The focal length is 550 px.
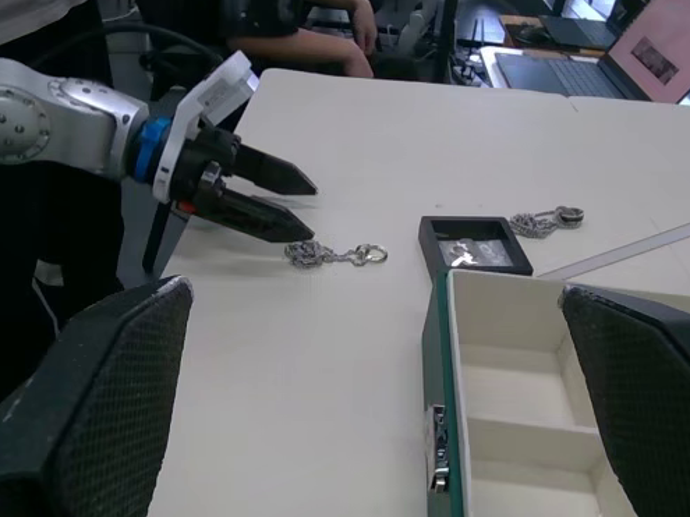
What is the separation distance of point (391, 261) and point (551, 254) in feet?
0.42

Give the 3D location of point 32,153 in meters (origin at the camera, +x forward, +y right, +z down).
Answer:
(0.360, -0.210, -0.070)

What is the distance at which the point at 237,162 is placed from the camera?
426 millimetres

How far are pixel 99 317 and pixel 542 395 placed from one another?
0.28 meters

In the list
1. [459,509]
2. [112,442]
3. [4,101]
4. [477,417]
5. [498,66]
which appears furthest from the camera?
[498,66]

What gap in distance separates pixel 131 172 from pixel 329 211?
0.16m

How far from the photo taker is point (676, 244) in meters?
0.45

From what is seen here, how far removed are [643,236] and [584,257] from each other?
69mm

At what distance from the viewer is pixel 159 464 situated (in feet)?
0.27

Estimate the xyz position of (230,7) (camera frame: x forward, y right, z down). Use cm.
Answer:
(106.3, -22.5, -49.4)

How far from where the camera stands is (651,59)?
1022 millimetres

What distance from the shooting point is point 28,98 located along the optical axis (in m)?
0.34

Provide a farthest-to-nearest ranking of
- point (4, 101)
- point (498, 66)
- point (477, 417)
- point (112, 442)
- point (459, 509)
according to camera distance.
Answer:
1. point (498, 66)
2. point (4, 101)
3. point (477, 417)
4. point (459, 509)
5. point (112, 442)

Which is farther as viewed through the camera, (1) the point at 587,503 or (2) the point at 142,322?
(1) the point at 587,503

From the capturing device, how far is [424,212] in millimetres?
460

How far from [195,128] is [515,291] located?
0.23 meters

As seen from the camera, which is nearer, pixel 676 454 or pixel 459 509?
pixel 676 454

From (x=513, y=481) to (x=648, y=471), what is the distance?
8.11 inches

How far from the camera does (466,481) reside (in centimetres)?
20.7

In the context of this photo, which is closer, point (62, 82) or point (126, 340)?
point (126, 340)

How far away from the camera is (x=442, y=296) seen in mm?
296

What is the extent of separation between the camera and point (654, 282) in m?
0.41

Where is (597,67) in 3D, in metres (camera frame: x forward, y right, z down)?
(1.154, 0.535, -0.405)
